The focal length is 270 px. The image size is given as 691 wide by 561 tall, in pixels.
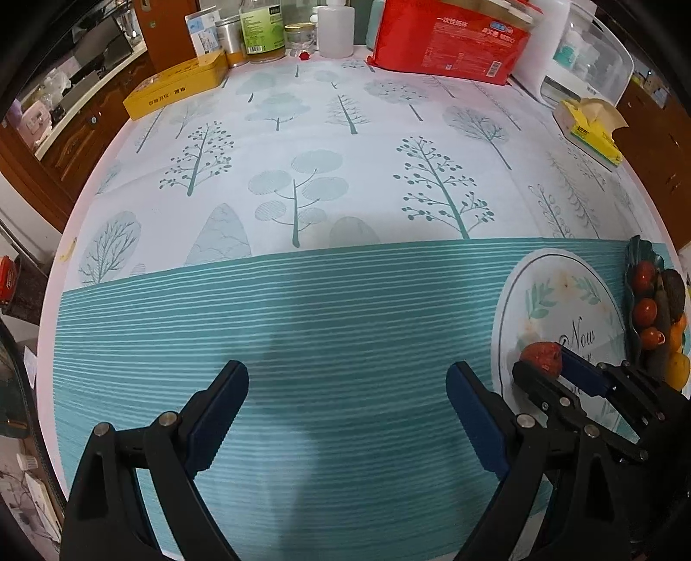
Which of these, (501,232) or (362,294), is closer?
(362,294)

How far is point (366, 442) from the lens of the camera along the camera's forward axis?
0.134 m

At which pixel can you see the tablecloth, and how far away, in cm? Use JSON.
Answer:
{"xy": [345, 323], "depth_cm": 15.9}

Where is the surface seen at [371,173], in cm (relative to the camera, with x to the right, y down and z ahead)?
(2.3, -9.9, 20.5)

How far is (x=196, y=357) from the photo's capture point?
0.149 metres

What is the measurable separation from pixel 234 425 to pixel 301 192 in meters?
0.172

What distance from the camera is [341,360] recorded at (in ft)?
0.497

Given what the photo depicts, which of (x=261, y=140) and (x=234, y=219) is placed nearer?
(x=234, y=219)

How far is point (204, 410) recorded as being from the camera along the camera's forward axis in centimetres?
7.6

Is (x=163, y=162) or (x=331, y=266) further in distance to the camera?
(x=163, y=162)

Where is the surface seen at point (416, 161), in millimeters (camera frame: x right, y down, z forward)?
(66, -119, 213)

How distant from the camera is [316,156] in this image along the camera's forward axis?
0.695 ft

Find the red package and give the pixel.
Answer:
(448,39)

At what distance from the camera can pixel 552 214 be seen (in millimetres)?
201

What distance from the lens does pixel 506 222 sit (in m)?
0.192

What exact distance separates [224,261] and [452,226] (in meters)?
0.171

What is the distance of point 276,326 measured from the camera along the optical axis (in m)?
0.158

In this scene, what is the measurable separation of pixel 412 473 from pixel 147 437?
0.138 m

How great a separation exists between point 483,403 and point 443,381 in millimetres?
74
